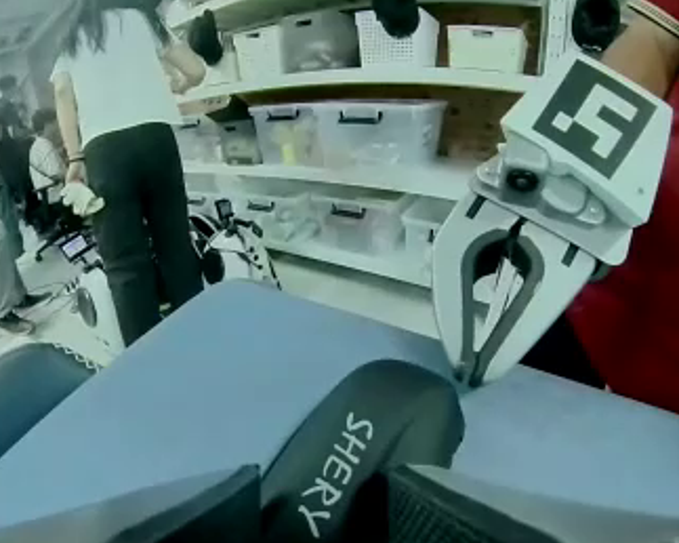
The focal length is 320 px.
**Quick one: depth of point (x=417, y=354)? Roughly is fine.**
approximately 222 millimeters

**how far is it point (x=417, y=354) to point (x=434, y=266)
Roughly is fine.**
approximately 70 millimeters

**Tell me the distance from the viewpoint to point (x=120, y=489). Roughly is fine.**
approximately 133 millimeters

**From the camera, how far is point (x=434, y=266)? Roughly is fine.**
approximately 193 millimeters

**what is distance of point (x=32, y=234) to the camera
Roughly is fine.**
approximately 2492 millimeters

